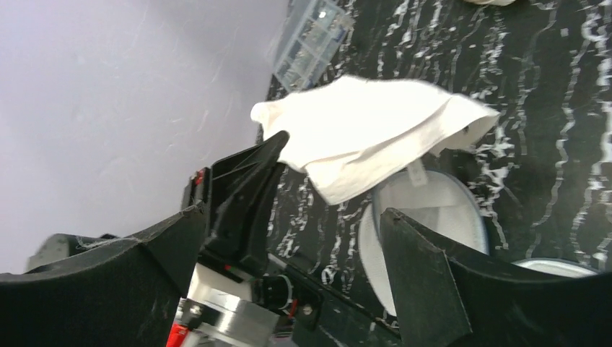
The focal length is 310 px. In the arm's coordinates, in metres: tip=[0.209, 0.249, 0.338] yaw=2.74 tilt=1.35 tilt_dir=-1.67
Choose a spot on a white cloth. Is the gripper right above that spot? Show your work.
White cloth: at (362, 124)
Where the gripper would land: (527, 250)
Gap right in the image ~ -0.030 m
Gap up in the image ~ 0.091 m
Image right, in the arm's axes = (cos(yaw), sin(yaw)) = (cos(2.74), sin(2.74)) = (-0.920, 0.391)
Image up, in the arm's axes = (-sin(yaw), cos(yaw)) = (-0.391, -0.920)
Move = gap right * image right + gap up * image up = -0.030 * (-0.920, 0.391) + 0.091 * (-0.391, -0.920) = (-0.008, -0.095) m
New position = tip + move = (0.209, 0.249) + (-0.008, -0.095) = (0.201, 0.154) m
Length of the move = sqrt((-0.008)**2 + (-0.095)**2) = 0.095 m
Lined up (within 0.02 m)? 0.095 >= 0.02, so no
